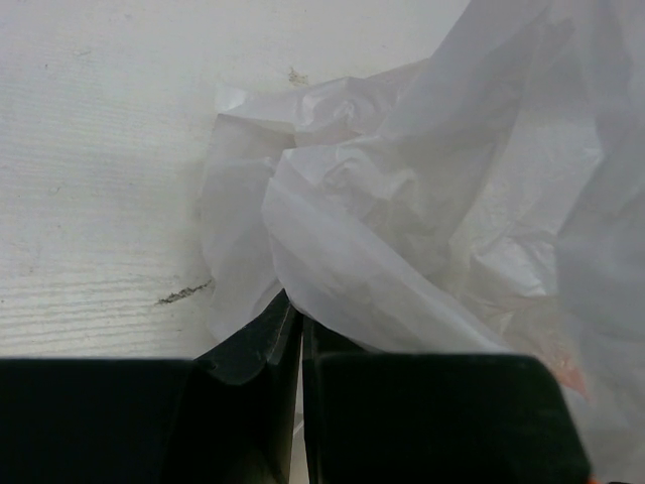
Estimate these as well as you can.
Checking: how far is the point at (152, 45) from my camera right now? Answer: 24.6 cm or so.
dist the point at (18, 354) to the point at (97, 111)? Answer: Estimated: 13.4 cm.
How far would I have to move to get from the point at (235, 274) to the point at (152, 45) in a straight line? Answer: They're about 15.7 cm apart.
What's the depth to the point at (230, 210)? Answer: 22.5 cm.
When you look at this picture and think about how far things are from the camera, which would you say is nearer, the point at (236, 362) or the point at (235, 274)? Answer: The point at (236, 362) is nearer.
